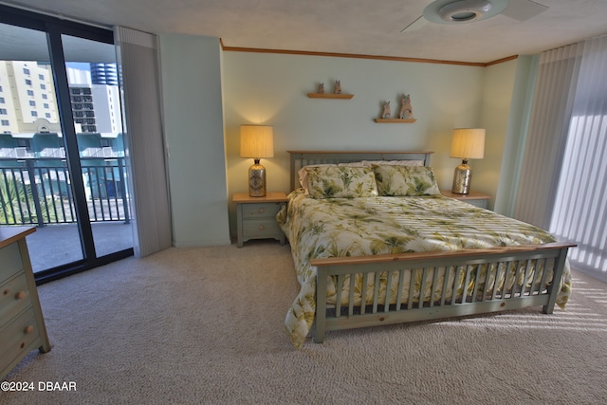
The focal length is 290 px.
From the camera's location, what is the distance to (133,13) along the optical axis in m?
2.42

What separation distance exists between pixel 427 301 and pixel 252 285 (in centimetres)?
143

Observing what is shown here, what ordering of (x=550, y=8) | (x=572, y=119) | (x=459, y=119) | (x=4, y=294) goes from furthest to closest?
(x=459, y=119) > (x=572, y=119) > (x=550, y=8) > (x=4, y=294)

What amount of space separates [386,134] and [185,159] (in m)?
2.55

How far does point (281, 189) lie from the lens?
12.6 ft

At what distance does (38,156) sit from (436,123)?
5.06 meters

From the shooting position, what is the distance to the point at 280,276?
9.09 ft

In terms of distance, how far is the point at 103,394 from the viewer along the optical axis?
151 centimetres

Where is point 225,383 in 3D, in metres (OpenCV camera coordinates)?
(-0.43, 0.98, 1.59)

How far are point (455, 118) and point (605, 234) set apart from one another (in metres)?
2.08

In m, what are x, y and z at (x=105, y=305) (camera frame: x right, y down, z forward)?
(-1.54, 0.80, 2.27)

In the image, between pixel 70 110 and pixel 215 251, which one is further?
pixel 215 251

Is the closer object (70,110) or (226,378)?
(226,378)

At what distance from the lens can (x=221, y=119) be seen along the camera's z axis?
10.5 feet

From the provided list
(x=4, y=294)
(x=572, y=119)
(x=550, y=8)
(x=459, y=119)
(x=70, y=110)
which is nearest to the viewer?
(x=4, y=294)

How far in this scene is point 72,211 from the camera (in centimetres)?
385

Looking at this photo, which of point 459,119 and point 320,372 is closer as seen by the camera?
point 320,372

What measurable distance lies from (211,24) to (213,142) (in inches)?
44.4

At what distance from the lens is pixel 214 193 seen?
3.34m

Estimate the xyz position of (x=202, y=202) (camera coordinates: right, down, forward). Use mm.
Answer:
(-1156, 0, 3348)

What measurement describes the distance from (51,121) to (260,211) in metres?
2.26

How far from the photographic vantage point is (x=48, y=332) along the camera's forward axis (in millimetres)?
1977

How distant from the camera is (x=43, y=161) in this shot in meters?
3.63
